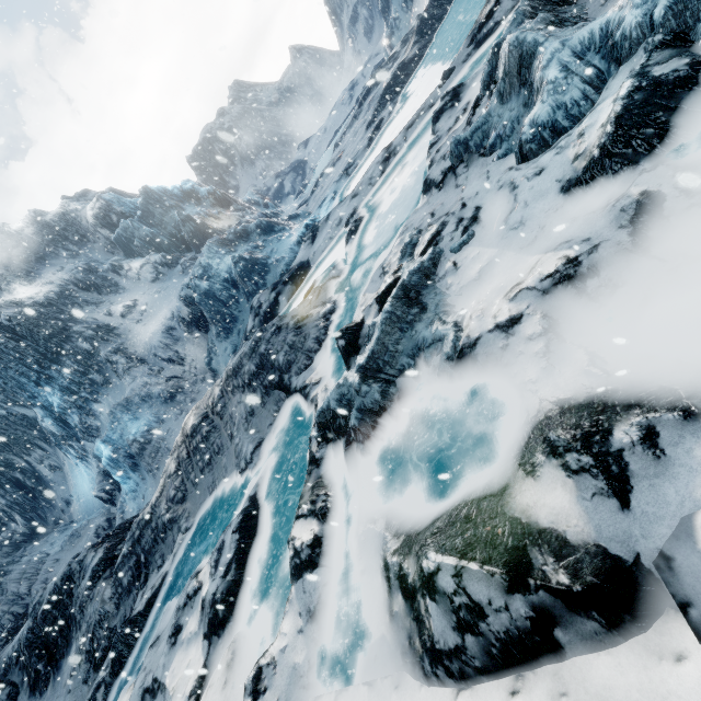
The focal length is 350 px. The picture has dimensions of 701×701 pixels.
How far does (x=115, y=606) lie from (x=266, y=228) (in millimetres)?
22185

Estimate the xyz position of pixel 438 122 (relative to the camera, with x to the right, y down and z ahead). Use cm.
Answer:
(280, -725, 1113)

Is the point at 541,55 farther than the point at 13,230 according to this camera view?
No

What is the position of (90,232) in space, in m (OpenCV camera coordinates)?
(-29.99, -13.57, 40.41)

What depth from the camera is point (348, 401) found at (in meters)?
6.19

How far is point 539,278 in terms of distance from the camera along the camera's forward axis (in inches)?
167

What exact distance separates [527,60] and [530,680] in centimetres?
833

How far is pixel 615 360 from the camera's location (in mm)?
3293

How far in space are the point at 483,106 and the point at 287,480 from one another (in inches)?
360

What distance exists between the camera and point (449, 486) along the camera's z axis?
13.9ft

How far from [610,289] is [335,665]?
5292 millimetres

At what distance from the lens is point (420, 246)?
7219 millimetres

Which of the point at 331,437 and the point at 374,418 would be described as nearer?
the point at 374,418

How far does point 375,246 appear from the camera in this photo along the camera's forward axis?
11445 mm

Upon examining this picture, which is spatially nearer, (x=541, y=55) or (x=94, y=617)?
(x=541, y=55)

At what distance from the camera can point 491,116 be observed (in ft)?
23.1

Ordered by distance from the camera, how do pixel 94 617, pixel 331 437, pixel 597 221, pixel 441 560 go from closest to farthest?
pixel 441 560, pixel 597 221, pixel 331 437, pixel 94 617

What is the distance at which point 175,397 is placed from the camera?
74.0 feet

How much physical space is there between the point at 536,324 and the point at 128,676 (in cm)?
1349

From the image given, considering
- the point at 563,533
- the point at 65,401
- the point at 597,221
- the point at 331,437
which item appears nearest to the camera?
the point at 563,533

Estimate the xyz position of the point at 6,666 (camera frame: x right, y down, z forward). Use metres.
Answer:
(-15.01, 13.77, 15.27)

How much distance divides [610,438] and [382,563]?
281 cm

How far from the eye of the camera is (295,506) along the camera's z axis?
7062mm
